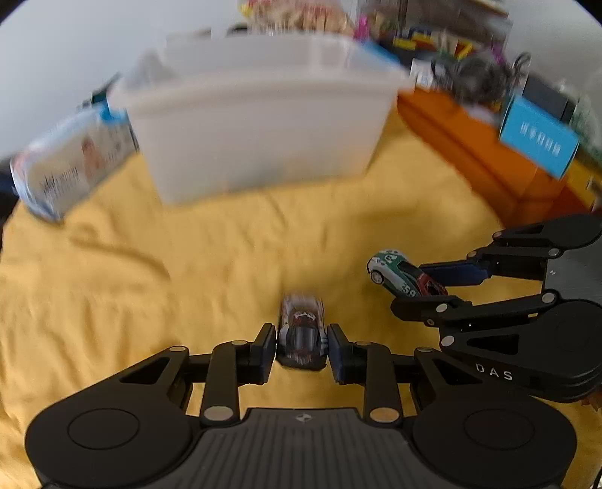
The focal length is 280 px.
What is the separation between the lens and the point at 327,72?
18.1 centimetres

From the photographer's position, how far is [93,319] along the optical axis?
17.4cm

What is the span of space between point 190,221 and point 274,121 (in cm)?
12.2

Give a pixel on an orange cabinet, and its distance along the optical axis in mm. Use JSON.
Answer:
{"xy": [482, 151], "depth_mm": 299}

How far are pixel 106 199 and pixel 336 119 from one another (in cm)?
26.2

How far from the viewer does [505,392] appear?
57mm

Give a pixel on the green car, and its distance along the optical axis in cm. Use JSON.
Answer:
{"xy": [391, 269], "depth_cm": 19.3}

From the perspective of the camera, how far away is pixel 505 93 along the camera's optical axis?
307 millimetres

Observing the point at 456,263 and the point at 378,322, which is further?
the point at 378,322

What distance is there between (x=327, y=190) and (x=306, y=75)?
137 mm

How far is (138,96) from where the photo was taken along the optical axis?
148mm

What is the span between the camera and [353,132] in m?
0.257

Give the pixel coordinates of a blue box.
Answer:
(538,139)

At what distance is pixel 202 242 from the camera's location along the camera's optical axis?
0.785 ft

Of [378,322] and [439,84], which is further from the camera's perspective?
[439,84]

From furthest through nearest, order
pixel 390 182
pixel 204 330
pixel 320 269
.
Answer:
pixel 390 182, pixel 320 269, pixel 204 330

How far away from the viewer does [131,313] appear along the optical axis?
0.183 metres

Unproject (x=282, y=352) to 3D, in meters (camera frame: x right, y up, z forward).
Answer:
(-0.010, -0.043, 0.140)

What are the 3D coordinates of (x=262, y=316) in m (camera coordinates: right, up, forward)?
(-0.027, -0.034, 0.196)

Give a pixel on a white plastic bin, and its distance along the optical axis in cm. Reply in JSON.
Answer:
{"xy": [256, 124], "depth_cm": 21.7}

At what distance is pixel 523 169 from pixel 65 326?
19.41 inches
